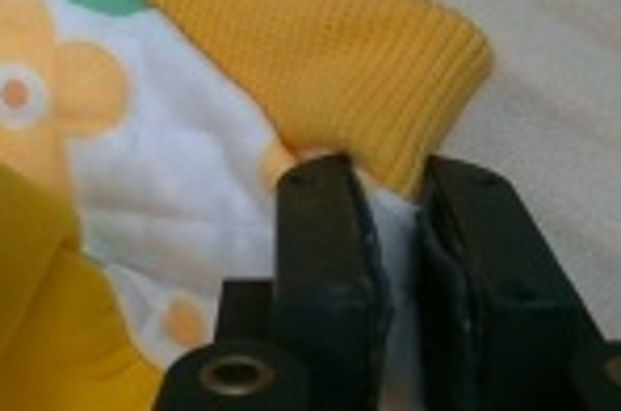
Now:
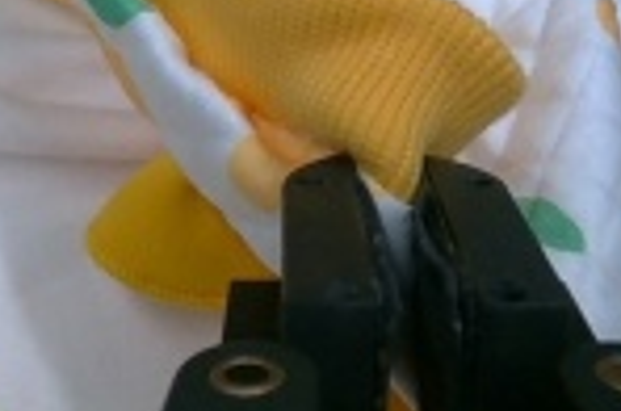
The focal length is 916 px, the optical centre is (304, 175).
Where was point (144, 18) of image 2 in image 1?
moved
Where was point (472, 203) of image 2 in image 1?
on the gripper
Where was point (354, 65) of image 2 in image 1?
moved
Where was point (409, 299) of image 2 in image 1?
on the gripper
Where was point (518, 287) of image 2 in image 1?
on the gripper
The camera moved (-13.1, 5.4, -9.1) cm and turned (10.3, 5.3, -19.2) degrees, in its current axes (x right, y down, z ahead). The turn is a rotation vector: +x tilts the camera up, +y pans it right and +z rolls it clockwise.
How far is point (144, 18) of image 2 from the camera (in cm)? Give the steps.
Same point in image 1: it moved, so can't triangulate
Depth ≈ 10.0 cm
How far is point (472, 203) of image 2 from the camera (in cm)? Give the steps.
Same point in image 1: it moves with the camera, so can't triangulate
Depth ≈ 8.6 cm
